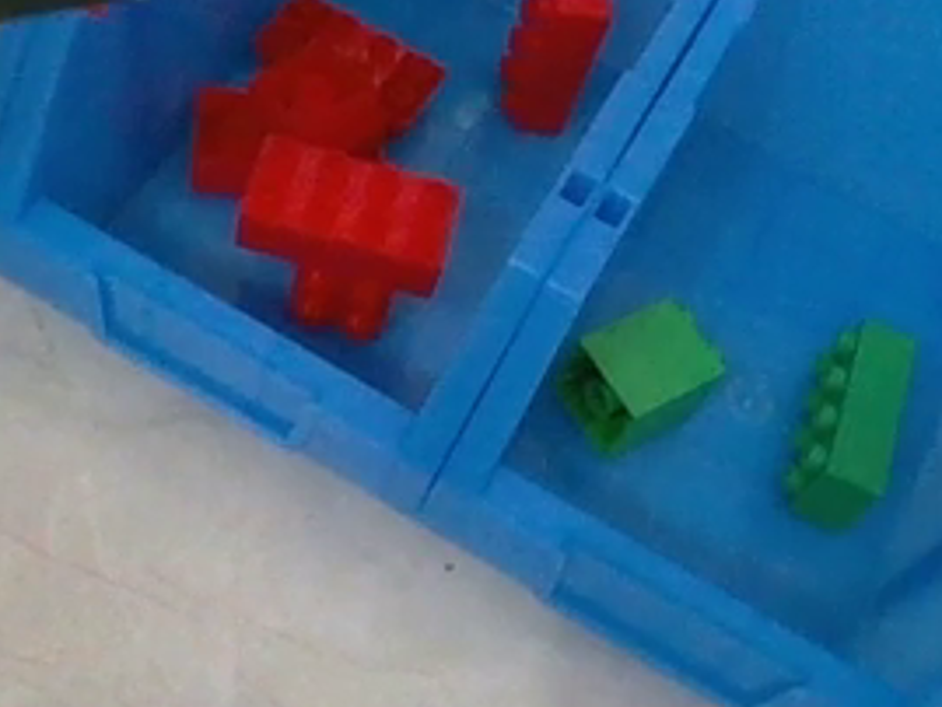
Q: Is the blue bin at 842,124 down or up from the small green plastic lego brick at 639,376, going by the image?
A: up
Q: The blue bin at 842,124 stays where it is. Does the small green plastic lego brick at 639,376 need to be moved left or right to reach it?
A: right
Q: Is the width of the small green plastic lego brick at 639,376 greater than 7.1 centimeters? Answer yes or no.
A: no
